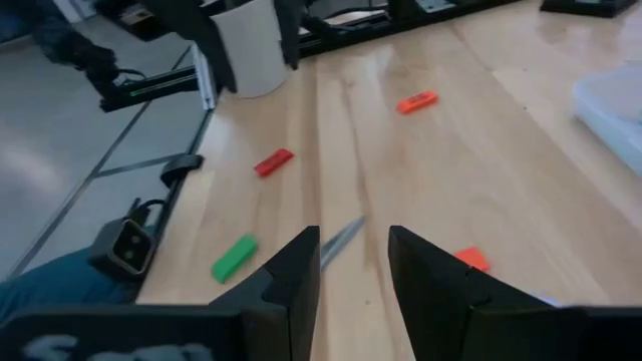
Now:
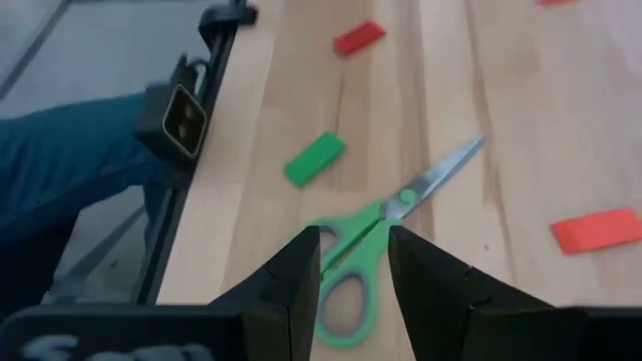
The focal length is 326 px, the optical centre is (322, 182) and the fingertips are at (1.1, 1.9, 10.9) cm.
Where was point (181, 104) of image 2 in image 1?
[129, 234]
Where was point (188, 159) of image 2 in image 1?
[133, 276]
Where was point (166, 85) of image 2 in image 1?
[117, 222]
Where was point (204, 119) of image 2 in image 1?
[151, 243]
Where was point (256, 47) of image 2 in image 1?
[200, 183]
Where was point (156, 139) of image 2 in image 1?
[106, 263]
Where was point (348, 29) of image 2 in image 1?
[266, 157]
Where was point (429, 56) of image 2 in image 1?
[325, 165]
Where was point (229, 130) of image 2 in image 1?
[172, 248]
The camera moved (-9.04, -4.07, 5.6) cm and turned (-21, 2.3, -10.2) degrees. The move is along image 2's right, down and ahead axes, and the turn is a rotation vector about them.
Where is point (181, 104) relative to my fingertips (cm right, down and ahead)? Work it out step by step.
In image 1: (129, 234)
Lens distortion: small
Without the rotation = (129, 234) rotated by (21, -2.3, 10.2) degrees = (109, 75)
Parallax in x = 109 - 181 = -72 px
Pixels from centre = 109 - 322 = -213 px
Depth = (focal length * move right - pixels from centre * move ahead) / parallax = (326 * (-9.04) - (-213) * 5.6) / (-72) = (-2947.04 - (-1192.8)) / (-72) = -1754.24 / (-72) = 24.4 cm
Right of the camera: about -10.7 cm
Down from the camera: about -5.9 cm
From the fingertips = (right, down, depth) - fingertips = (-10.7, -5.9, 24.4) - (1.1, 1.9, 10.9) = (-11.8, -7.8, 13.5) cm
Would closing now pinch that exact spot? no
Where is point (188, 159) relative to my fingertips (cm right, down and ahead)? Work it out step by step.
In image 1: (133, 276)
Lens distortion: small
Without the rotation = (133, 276) rotated by (21, -2.3, 10.2) degrees = (116, 119)
Parallax in x = 116 - 188 = -72 px
Pixels from centre = 116 - 322 = -206 px
Depth = (focal length * move right - pixels from centre * move ahead) / parallax = (326 * (-9.04) - (-206) * 5.6) / (-72) = (-2947.04 - (-1153.6)) / (-72) = -1793.44 / (-72) = 24.9 cm
Right of the camera = (x - centre x) * depth / focal length = (188 - 322) * 24.9 / 326 = -10.2 cm
Down from the camera = (y - centre y) * depth / focal length = (159 - 182) * 24.9 / 326 = -1.8 cm
From the fingertips = (right, down, depth) - fingertips = (-10.2, -1.8, 24.9) - (1.1, 1.9, 10.9) = (-11.3, -3.7, 14.0) cm
Would closing now pinch that exact spot? no
